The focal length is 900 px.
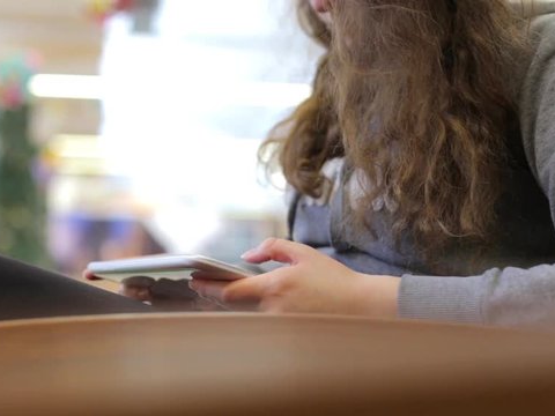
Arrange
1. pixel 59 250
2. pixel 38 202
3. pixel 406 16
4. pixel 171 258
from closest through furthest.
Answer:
pixel 171 258 → pixel 406 16 → pixel 38 202 → pixel 59 250

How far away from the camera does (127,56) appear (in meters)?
5.52

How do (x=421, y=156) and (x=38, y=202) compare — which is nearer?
(x=421, y=156)

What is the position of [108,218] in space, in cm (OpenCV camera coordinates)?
(-103, 7, 557)

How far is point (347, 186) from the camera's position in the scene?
102cm

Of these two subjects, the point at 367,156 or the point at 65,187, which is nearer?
the point at 367,156

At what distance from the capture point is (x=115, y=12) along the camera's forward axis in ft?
16.0

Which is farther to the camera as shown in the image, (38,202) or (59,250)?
(59,250)

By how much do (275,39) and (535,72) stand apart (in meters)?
0.78

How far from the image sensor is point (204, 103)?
5.66m

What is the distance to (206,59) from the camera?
5.59 metres

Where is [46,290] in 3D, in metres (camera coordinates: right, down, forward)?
(-0.17, 0.06, 0.67)

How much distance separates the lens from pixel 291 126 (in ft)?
4.11

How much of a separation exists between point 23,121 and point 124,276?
315 cm

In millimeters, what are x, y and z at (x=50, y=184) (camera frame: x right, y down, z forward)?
(-1127, -118, 4530)

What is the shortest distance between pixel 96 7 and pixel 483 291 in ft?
14.7

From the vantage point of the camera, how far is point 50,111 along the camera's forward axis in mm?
6324

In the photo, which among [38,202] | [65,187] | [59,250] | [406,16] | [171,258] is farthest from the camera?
[65,187]

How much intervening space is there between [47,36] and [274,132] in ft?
15.7

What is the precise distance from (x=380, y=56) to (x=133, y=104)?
4.85 m

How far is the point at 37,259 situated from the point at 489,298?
10.7 feet

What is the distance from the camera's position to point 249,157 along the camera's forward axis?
6288 mm

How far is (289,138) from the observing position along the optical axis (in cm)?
123
